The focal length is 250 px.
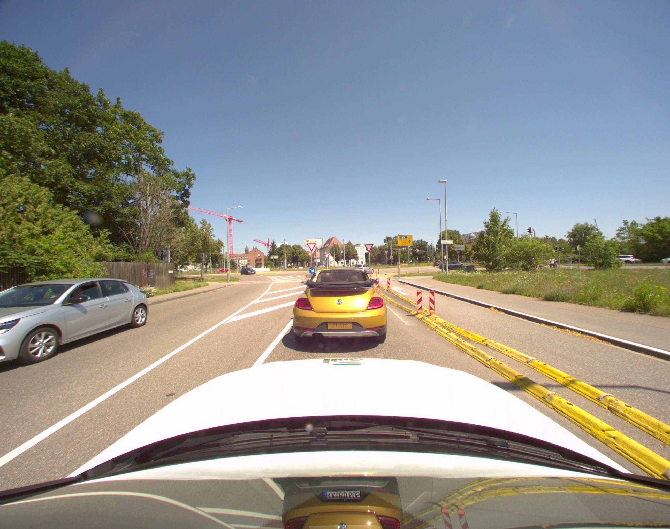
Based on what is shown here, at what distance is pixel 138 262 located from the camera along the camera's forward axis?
15964mm

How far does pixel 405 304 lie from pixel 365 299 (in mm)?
5271

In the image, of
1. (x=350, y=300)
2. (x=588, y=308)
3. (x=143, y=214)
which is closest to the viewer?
(x=350, y=300)

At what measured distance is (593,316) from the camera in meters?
6.14

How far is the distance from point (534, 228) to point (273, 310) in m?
42.3

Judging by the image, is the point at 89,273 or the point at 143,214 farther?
the point at 143,214

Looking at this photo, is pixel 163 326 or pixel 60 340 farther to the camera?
pixel 163 326

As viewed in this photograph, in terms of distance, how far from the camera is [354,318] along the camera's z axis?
4284 millimetres

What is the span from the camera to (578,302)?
7.76 meters

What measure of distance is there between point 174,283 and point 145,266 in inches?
127

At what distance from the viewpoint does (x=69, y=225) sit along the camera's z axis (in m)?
11.4

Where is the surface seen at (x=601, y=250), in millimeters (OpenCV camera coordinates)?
(23923, -1145, 22942)

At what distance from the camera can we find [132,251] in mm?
16827

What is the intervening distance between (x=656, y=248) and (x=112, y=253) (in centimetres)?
7867

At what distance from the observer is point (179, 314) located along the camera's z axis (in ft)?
28.5

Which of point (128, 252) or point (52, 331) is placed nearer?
point (52, 331)

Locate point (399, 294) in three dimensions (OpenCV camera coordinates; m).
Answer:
(3.04, 1.55, 12.72)

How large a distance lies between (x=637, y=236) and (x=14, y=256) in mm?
74811

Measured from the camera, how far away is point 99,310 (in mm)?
5713

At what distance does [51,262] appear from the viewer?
9.71 metres

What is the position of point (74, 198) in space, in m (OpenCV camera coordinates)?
(-14.72, -3.56, 13.94)

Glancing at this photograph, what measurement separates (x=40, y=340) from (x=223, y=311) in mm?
4444

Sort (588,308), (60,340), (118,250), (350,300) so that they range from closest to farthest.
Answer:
(350,300) < (60,340) < (588,308) < (118,250)
